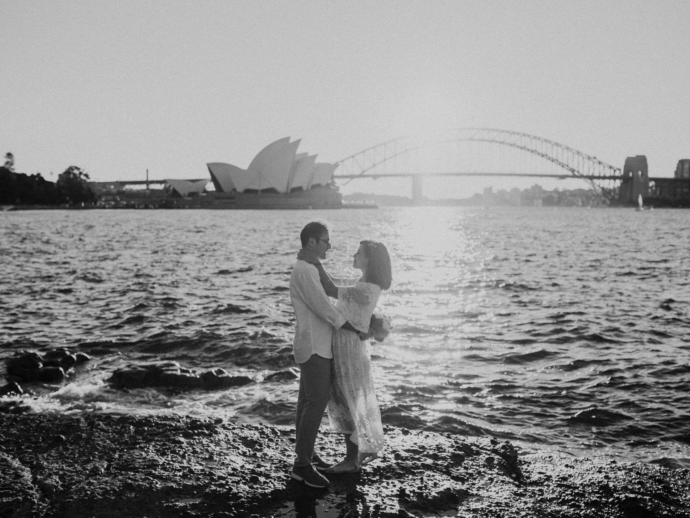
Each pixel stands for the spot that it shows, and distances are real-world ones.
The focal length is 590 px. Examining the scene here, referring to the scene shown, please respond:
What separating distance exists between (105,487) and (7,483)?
0.54 m

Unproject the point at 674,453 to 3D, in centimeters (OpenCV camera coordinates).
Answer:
(246, 146, 446)

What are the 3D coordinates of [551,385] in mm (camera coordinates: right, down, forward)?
(2164, 1328, 6242)

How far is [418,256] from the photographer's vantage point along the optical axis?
2519 centimetres

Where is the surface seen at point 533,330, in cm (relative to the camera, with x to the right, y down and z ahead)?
(291, 110, 921)

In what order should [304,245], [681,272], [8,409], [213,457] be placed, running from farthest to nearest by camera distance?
[681,272]
[8,409]
[213,457]
[304,245]

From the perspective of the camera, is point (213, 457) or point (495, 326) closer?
point (213, 457)

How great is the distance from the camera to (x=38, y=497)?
3.08 meters

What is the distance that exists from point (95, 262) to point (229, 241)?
420 inches

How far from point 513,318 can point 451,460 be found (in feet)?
23.0

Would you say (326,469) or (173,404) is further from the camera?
(173,404)

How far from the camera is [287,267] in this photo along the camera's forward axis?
18185 mm

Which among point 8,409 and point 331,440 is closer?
point 331,440

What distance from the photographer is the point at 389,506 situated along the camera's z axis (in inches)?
120

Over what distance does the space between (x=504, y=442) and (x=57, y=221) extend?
50.8 m

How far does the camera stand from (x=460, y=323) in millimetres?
9857

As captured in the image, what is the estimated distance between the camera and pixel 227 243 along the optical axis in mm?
27537

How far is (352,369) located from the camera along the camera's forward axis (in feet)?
10.6

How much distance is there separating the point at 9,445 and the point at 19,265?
16.1 meters

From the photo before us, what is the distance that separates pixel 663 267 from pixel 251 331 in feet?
49.8

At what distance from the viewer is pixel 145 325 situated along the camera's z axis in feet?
30.6

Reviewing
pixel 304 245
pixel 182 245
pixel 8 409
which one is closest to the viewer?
pixel 304 245

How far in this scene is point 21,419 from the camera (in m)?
4.45
